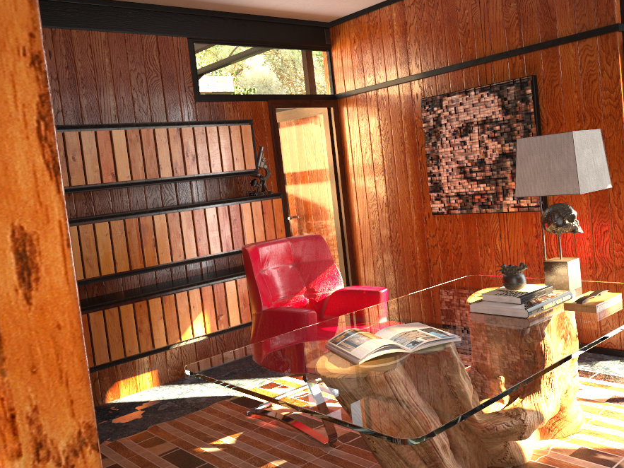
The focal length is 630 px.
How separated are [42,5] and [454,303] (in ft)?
9.82

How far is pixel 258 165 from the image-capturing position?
15.0 ft

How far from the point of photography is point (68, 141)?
3578mm

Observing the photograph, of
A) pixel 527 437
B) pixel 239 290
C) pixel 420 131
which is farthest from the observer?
pixel 420 131

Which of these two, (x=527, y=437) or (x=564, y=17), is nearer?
(x=527, y=437)

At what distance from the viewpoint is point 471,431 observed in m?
2.50

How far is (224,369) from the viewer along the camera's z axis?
2295 millimetres

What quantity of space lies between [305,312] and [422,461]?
3.26 ft

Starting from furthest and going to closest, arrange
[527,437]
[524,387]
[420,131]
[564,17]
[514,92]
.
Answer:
1. [420,131]
2. [514,92]
3. [564,17]
4. [524,387]
5. [527,437]

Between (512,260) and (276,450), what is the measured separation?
218 cm

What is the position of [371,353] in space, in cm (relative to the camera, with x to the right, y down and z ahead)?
(21, 42, 219)

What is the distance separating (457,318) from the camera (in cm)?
265

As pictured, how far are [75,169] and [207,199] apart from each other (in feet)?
3.67

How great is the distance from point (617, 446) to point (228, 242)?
2.60 metres

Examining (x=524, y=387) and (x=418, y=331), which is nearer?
(x=418, y=331)

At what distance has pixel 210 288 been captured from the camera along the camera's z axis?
13.7 ft

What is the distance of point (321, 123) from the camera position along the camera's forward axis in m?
5.46

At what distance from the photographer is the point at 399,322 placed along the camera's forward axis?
8.86 feet

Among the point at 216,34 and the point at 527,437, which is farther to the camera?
the point at 216,34

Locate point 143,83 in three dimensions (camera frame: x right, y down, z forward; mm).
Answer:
(-1141, -1014, 4212)

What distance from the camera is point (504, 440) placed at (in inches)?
97.6

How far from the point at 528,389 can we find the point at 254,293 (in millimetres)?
1416

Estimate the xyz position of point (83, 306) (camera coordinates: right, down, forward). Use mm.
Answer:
(-1339, 423, 3680)
